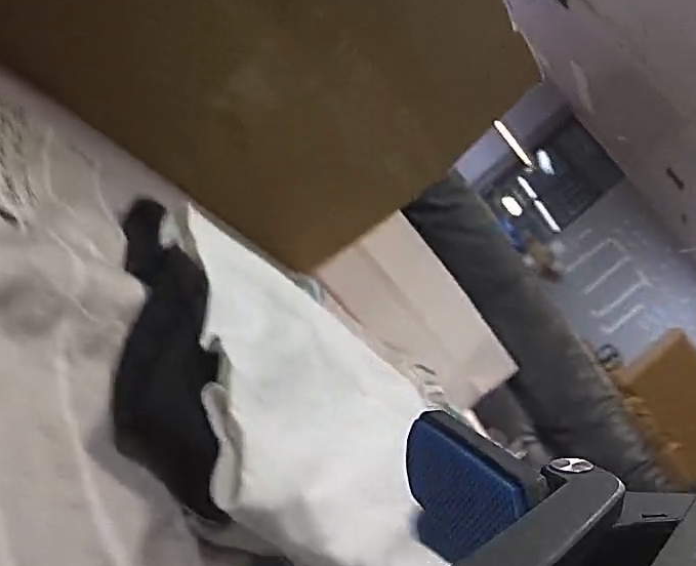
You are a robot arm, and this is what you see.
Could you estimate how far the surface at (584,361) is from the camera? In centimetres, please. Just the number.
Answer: 168.9
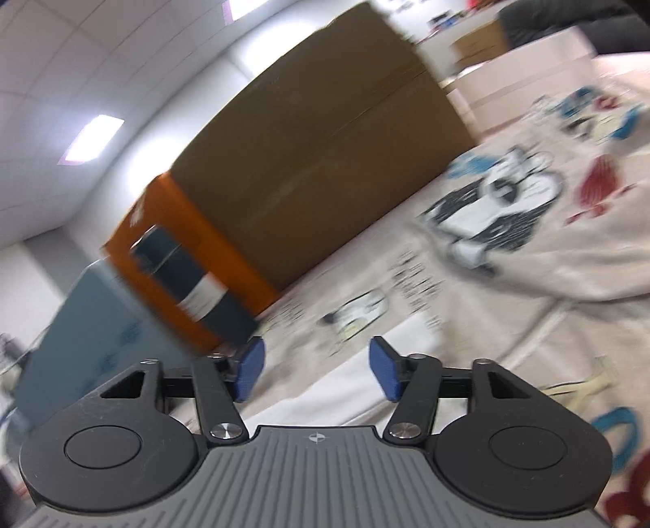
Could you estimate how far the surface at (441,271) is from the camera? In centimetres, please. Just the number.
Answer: 23.6
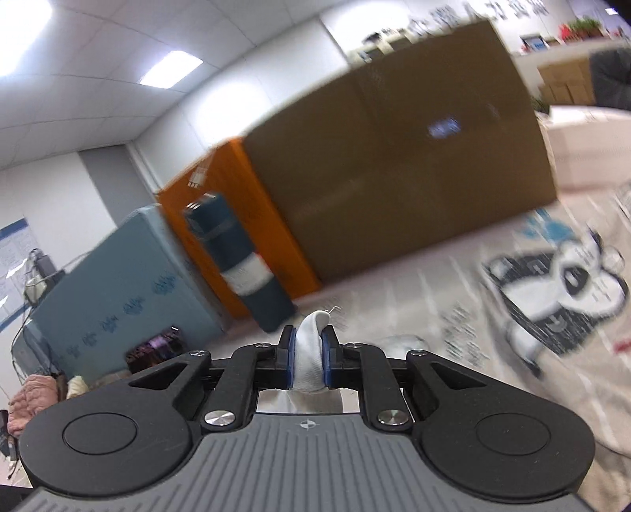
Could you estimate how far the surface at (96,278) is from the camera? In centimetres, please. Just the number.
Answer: 46.3
